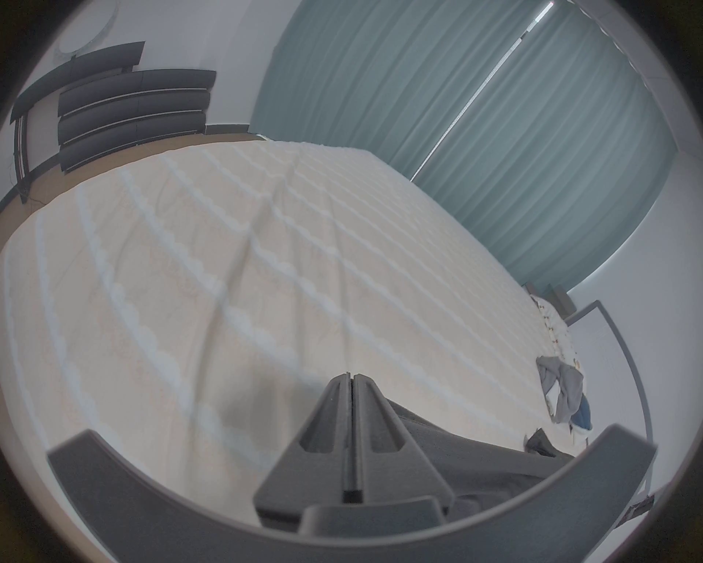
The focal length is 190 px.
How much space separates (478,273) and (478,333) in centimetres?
31.6

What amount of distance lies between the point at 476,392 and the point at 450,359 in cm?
7.6

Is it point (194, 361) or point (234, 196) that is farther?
point (234, 196)

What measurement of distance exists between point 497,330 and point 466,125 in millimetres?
1305

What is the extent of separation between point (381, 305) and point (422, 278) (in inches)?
5.65

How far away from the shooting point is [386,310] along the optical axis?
9.78 inches

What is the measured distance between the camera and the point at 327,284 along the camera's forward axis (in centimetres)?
22.6

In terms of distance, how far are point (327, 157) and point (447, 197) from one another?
3.421 feet

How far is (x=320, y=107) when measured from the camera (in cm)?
119.9

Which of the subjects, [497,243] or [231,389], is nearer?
[231,389]

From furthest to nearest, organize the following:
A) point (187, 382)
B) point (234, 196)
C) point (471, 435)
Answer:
1. point (234, 196)
2. point (471, 435)
3. point (187, 382)

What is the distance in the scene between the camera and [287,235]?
24.6 cm

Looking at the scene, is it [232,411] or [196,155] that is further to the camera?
[196,155]

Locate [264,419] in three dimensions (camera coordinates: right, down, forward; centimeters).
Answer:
(-6.4, 10.3, 11.5)

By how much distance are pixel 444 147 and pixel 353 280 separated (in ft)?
4.45

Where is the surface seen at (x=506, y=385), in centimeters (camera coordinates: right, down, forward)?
(31.5, 20.8, 28.2)

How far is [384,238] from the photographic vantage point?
368mm

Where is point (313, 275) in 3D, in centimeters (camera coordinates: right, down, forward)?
(-4.3, -0.7, 22.4)

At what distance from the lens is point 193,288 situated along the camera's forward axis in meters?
0.14

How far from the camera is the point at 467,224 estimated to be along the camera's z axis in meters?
1.25

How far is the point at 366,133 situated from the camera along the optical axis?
119.6cm

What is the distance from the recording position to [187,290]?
0.459ft

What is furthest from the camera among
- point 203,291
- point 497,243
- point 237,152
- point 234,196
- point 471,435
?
point 497,243
